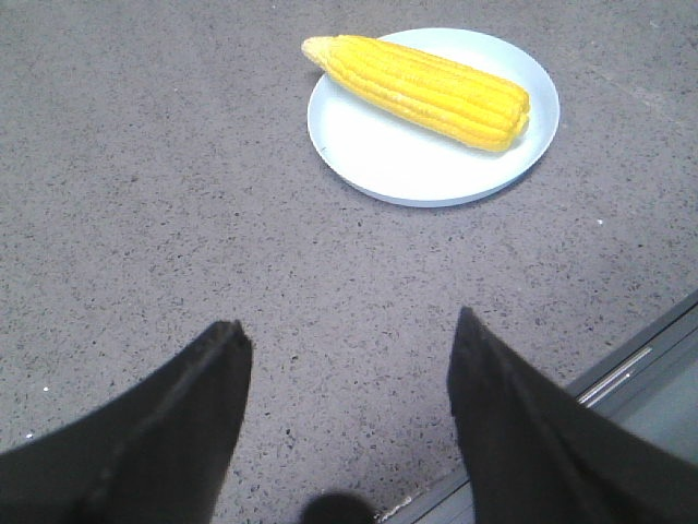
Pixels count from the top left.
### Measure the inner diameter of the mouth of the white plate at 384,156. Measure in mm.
roughly 175 millimeters

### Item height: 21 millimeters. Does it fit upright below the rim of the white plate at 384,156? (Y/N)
N

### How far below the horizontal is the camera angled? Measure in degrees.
roughly 57°

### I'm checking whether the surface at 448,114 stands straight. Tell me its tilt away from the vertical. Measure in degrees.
roughly 31°

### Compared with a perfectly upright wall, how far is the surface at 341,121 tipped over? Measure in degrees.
roughly 75°

